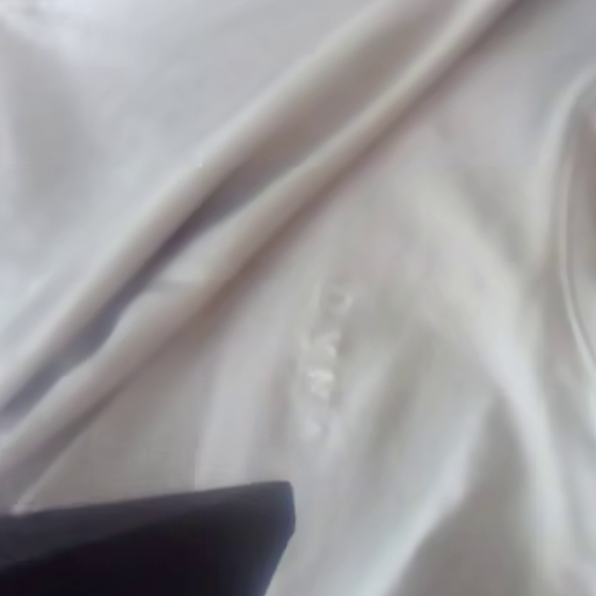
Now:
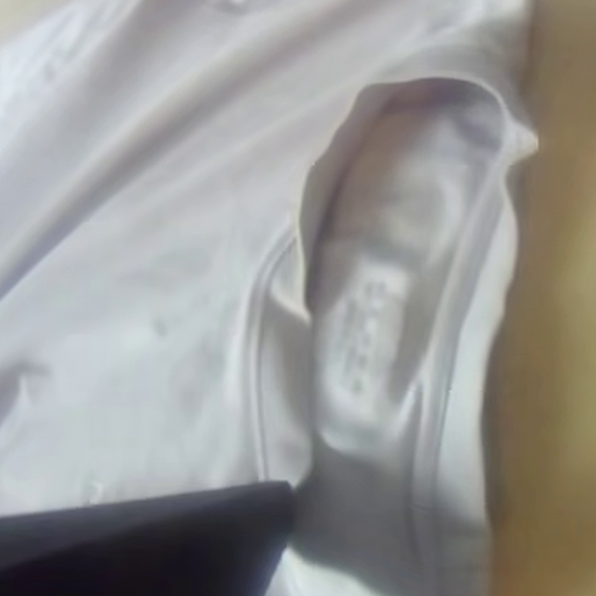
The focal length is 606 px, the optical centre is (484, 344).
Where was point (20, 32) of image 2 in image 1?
out of view
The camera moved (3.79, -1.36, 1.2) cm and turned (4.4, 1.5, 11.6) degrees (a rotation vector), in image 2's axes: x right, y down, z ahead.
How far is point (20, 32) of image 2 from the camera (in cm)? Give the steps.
Same point in image 1: out of view, so can't triangulate
Depth by eye ≈ 30.4 cm
